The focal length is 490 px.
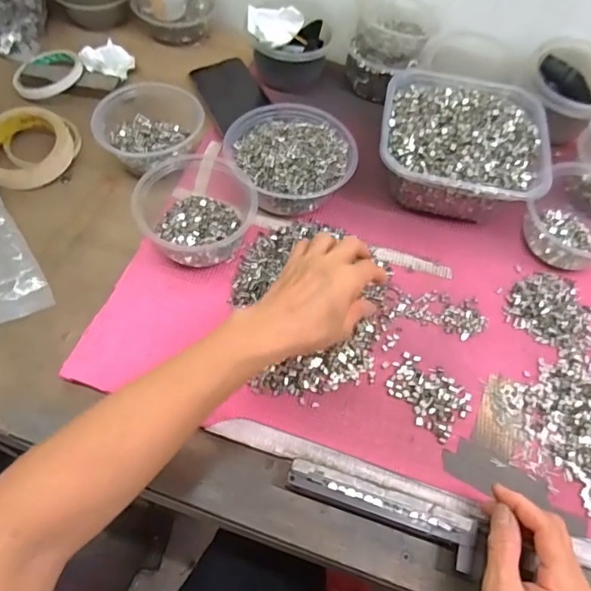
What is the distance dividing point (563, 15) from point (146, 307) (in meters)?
0.584

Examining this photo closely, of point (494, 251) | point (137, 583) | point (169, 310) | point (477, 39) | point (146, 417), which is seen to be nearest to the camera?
point (146, 417)

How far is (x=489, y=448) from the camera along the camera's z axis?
16.86 inches

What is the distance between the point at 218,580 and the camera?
551mm

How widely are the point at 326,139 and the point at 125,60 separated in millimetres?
309

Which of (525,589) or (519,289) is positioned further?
(519,289)

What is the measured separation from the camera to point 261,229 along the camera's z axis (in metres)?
0.528

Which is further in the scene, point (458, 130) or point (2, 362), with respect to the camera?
point (458, 130)

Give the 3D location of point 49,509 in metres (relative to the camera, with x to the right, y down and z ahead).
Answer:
(-0.137, 0.119, 0.275)

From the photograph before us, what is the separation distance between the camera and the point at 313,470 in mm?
390

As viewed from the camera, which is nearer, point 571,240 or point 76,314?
point 76,314

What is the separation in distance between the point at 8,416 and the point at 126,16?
1.806 ft

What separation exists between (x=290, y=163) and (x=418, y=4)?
0.320 metres

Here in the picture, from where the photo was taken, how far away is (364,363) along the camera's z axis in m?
0.456

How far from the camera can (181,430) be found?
13.28 inches

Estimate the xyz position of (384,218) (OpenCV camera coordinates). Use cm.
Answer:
(9.9, -8.6, 54.8)

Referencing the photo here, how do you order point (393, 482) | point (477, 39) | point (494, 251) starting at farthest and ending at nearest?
point (477, 39)
point (494, 251)
point (393, 482)

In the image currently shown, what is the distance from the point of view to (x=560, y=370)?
46.5 centimetres

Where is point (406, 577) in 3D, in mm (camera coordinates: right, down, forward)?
(87, 221, 385)

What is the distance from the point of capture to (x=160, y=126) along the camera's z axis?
0.569 m

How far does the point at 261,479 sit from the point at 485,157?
1.240ft

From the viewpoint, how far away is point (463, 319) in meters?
0.487

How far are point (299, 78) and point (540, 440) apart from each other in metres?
0.502
